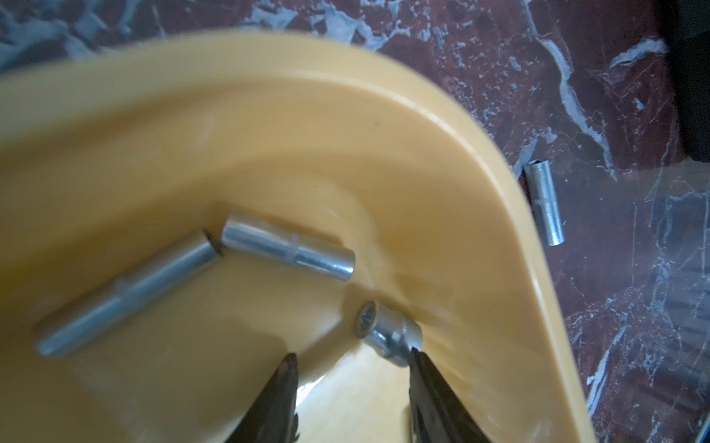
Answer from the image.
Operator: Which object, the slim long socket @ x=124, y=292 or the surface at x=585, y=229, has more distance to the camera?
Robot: The surface at x=585, y=229
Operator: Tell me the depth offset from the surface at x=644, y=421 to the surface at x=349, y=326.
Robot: -119mm
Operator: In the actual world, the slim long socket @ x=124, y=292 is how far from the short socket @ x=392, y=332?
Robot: 86mm
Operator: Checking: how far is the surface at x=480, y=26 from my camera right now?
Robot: 130mm
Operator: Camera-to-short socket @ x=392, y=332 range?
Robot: 99mm
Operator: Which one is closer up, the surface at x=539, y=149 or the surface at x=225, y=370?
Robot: The surface at x=225, y=370
